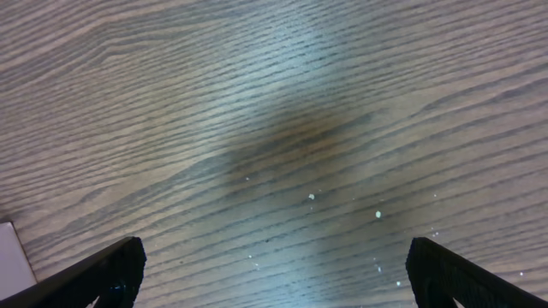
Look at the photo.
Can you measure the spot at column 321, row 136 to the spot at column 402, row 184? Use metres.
0.061 metres
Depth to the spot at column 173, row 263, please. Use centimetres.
20.2 centimetres
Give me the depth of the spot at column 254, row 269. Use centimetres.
19.7 centimetres
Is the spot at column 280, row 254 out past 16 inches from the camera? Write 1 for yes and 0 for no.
0
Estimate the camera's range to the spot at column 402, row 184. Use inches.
7.0 inches
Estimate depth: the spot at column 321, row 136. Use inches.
7.0 inches
